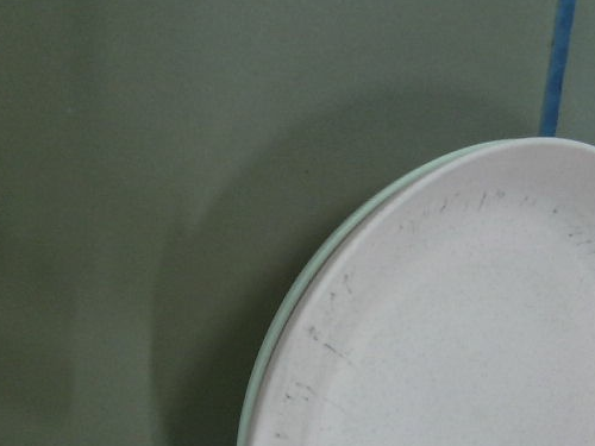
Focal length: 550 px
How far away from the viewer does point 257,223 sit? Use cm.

19.6 cm

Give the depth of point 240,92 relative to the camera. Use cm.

18.9 cm

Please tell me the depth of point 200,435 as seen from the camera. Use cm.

19.7 cm

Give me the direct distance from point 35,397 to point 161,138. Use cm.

9.3 cm

